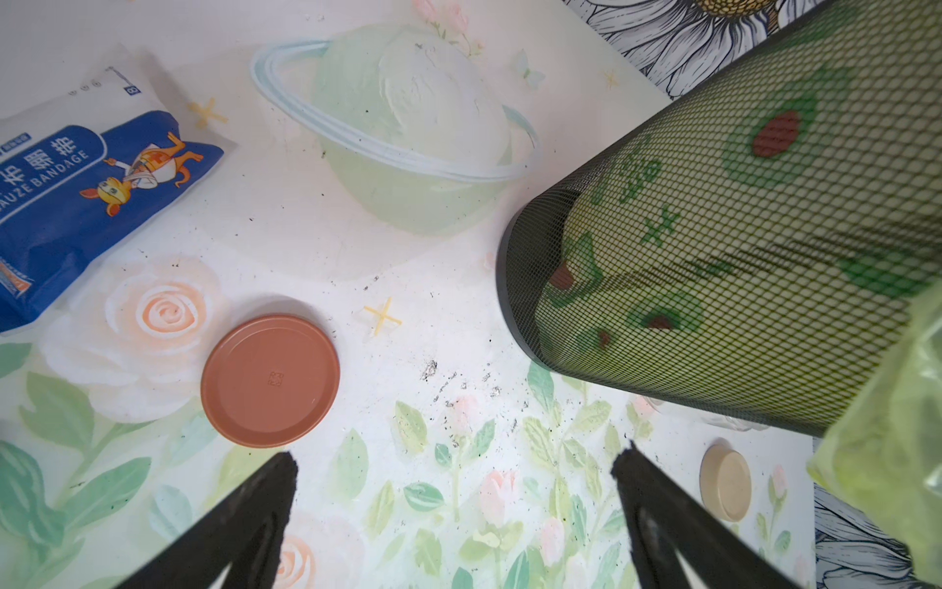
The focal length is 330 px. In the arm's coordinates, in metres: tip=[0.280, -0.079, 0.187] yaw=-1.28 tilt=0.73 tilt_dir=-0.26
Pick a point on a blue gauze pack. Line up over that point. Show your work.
Blue gauze pack: pixel (99, 160)
Where the gripper would land: (362, 384)
Error right in the picture ~ -0.147 m
Error up in the picture ~ 0.122 m
Picture right, in the arm's axes = (cos(yaw), sin(yaw)) = (cos(-1.28), sin(-1.28)) = (0.287, -0.958)
Picture up, in the arm's axes = (-sin(yaw), cos(yaw)) = (0.958, 0.287)
Move = error right * picture right + error up * picture up = -0.147 * (0.287, -0.958) + 0.122 * (0.958, 0.287) = (0.075, 0.176) m
New position = tip + move = (0.280, -0.079) + (0.075, 0.176) = (0.355, 0.097) m
Distance to move = sqrt(0.075**2 + 0.176**2) = 0.191 m
Lined up already (within 0.02 m)? 0.191 >= 0.02, so no
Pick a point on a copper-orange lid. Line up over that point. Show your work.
Copper-orange lid: pixel (270, 383)
Where the gripper would land: (362, 384)
Error right in the picture ~ -0.062 m
Error up in the picture ~ 0.006 m
Picture right, in the arm's axes = (cos(yaw), sin(yaw)) = (cos(-1.28), sin(-1.28)) = (0.287, -0.958)
Picture up, in the arm's axes = (-sin(yaw), cos(yaw)) = (0.958, 0.287)
Move = error right * picture right + error up * picture up = -0.062 * (0.287, -0.958) + 0.006 * (0.958, 0.287) = (-0.012, 0.061) m
New position = tip + move = (0.280, -0.079) + (-0.012, 0.061) = (0.268, -0.018) m
Distance to move = sqrt((-0.012)**2 + 0.061**2) = 0.062 m
Lined up already (within 0.02 m)? 0.062 >= 0.02, so no
